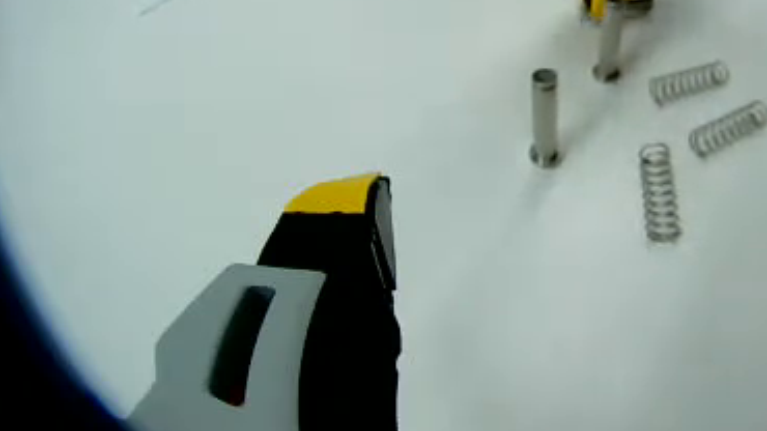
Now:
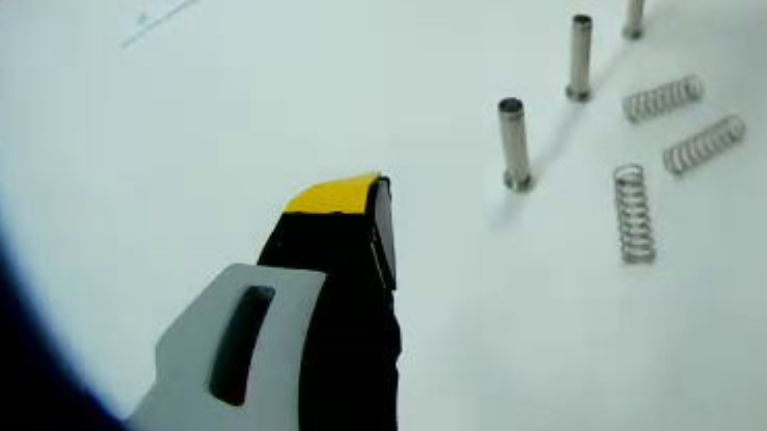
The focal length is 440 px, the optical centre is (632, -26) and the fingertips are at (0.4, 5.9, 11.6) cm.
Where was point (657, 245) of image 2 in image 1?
[682, 224]
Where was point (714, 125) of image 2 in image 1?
[739, 109]
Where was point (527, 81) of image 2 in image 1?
[555, 58]
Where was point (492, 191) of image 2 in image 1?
[518, 167]
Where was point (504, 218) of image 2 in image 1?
[530, 195]
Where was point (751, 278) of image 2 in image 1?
out of view
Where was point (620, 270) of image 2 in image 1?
[644, 249]
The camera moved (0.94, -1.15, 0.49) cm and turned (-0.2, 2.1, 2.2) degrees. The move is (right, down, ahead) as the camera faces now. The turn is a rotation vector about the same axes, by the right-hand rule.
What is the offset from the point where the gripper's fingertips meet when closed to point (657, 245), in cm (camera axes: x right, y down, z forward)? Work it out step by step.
In image 1: (682, 224)
Lens distortion: too large to triangulate
Depth by eye ~ 18.6 cm
Right of the camera ~ 1.2 cm
Down from the camera ~ 13.3 cm
Offset = (right, down, depth) - fingertips = (1.2, 13.3, 18.6) - (0.4, 5.9, 11.6) = (0.8, 7.4, 7.0) cm
Is that point where the fingertips would close? no
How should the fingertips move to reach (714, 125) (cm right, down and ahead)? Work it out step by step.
In image 1: (739, 109)
Lens distortion: small
Corrected for the turn = (739, 109) rotated by (0.2, -2.1, -2.2) degrees = (727, 102)
Parallax in y = 102 - 125 = -23 px
Pixels from centre = 102 - (-26) = 128 px
Depth = (focal length * move down - pixels from centre * move ahead) / parallax = (440 * (-1.15) - 128 * 0.49) / (-23) = (-506 - 62.72) / (-23) = -568.72 / (-23) = 24.7 cm
Right of the camera ~ 4.9 cm
Down from the camera ~ 9.0 cm
Offset = (right, down, depth) - fingertips = (4.9, 9.0, 24.7) - (0.4, 5.9, 11.6) = (4.5, 3.1, 13.1) cm
Is that point where the fingertips would close? no
